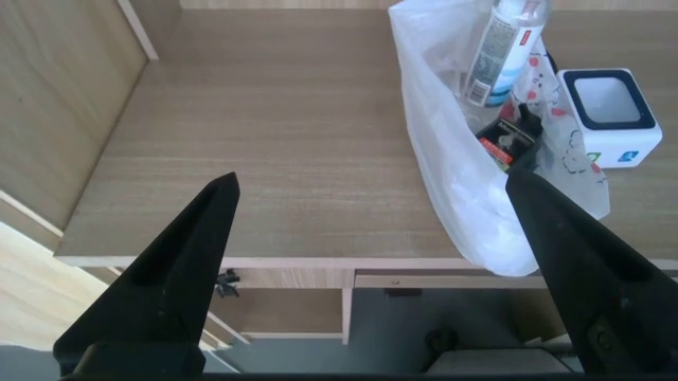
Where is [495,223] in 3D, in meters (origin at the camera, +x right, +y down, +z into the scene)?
(0.130, 0.022, 0.287)

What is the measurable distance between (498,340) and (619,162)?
741mm

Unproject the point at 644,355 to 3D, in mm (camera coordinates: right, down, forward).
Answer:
(63, 32, 72)

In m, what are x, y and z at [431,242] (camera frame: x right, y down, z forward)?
(0.100, 0.048, 0.372)

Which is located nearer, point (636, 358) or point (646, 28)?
point (636, 358)

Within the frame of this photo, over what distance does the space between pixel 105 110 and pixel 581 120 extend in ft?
1.901

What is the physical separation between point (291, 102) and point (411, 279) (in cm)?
29.4

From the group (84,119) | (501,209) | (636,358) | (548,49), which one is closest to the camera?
(636,358)

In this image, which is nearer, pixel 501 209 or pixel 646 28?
pixel 501 209

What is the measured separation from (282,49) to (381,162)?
0.887 ft

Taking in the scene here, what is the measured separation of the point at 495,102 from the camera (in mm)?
417

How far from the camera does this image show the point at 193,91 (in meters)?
0.498

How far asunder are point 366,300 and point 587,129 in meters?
0.789

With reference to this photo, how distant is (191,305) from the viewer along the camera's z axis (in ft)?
0.303

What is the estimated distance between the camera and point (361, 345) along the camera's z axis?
0.980 meters

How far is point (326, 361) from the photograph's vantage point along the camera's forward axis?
0.958 m

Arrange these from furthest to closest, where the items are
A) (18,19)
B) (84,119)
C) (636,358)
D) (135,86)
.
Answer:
(135,86) > (84,119) > (18,19) > (636,358)

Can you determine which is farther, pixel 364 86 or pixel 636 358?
pixel 364 86

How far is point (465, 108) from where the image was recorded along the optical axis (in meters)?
0.439

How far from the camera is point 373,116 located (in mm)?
473

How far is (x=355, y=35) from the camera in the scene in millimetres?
578

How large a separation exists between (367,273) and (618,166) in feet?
1.096

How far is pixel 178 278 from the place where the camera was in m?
0.086
